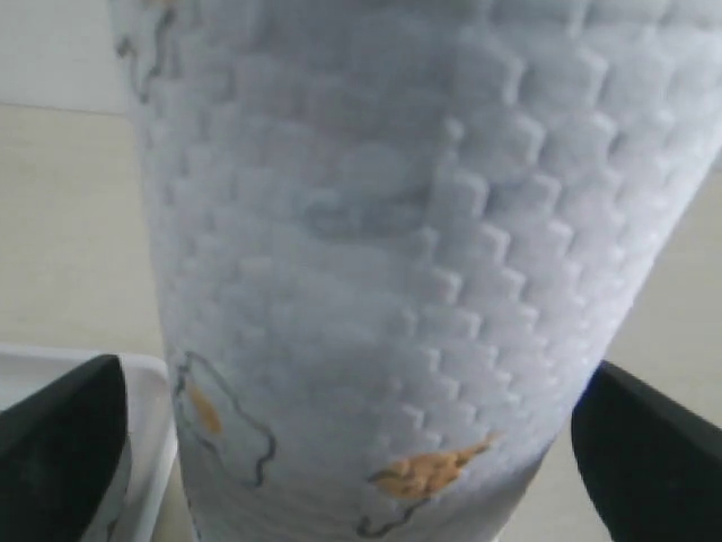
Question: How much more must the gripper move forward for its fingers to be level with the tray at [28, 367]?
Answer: 14.2 cm.

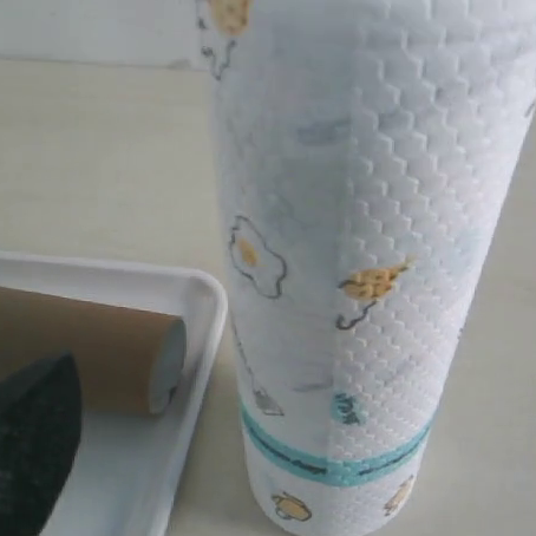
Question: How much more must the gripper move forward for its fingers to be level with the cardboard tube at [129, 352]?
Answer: 14.1 cm.

